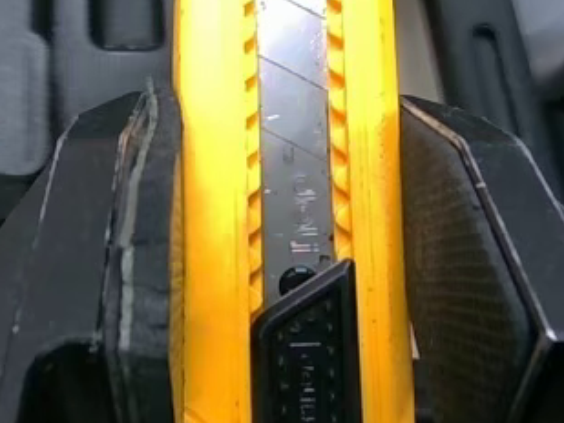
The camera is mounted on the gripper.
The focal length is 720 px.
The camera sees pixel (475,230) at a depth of 7 cm.
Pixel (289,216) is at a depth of 9 cm.
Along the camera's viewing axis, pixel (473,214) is 7 cm out.
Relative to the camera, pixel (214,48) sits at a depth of 9 cm.
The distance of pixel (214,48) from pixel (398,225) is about 3 cm.
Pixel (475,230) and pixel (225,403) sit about 4 cm from each other.
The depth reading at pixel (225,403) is 9 cm.
